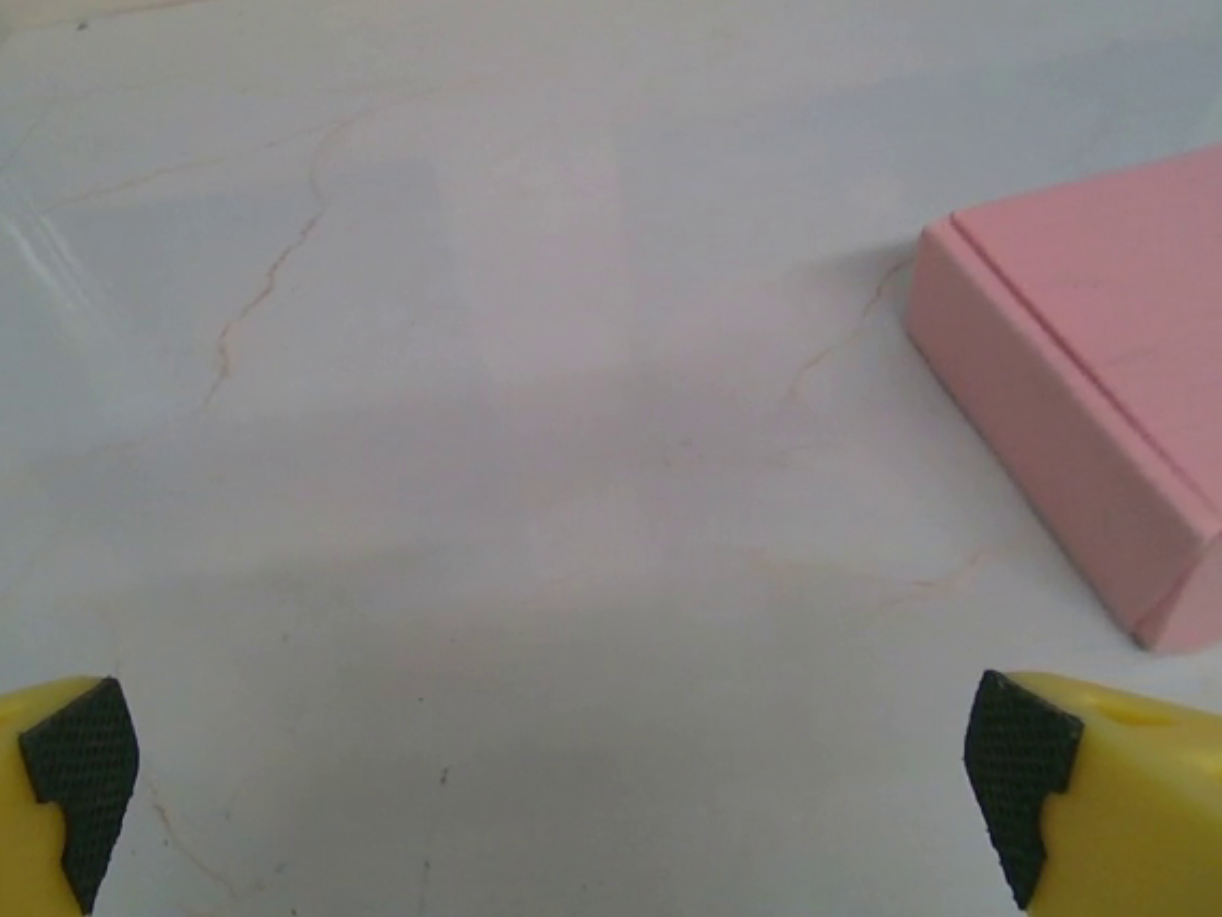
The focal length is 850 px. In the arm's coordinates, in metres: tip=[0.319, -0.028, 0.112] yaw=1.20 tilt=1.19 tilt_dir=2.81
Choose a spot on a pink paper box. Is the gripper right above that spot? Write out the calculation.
Pink paper box: at (1066, 303)
Where the gripper would land: (604, 911)
Offset right in the picture ≈ 0.115 m
Offset up in the picture ≈ 0.109 m
Picture right, in the arm's axes = (cos(yaw), sin(yaw)) = (cos(1.20), sin(1.20)) = (0.362, 0.932)
Picture up, in the arm's axes = (-sin(yaw), cos(yaw)) = (-0.932, 0.362)
Move = offset right × picture right + offset up × picture up = 0.115 × (0.362, 0.932) + 0.109 × (-0.932, 0.362) = (-0.060, 0.147) m
Target = tip + move = (0.319, -0.028) + (-0.060, 0.147) = (0.259, 0.119) m
Distance to move = √((-0.060)² + 0.147²) = 0.159 m
Lined up (within 0.02 m)? 0.159 ≥ 0.02, so no
